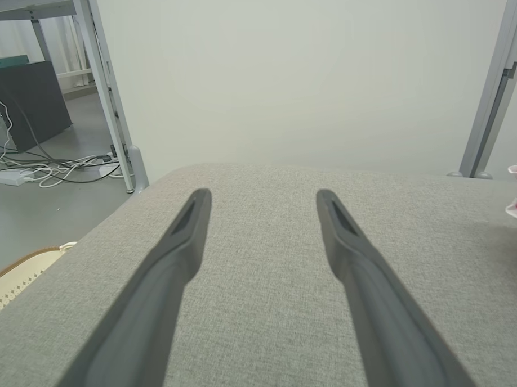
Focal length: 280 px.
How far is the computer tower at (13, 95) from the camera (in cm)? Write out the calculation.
Physical span: about 45.6 cm
Endpoints: (4, 67), (30, 147)
Apparent span = sqrt((30 - 4)^2 + (147 - 67)^2) = 84 px
Depth = focal length * physical span / apparent span = 280 * 45.6 / 84 = 152.0 cm
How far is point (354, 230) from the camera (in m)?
0.083
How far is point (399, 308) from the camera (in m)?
0.062
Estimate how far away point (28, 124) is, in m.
1.606
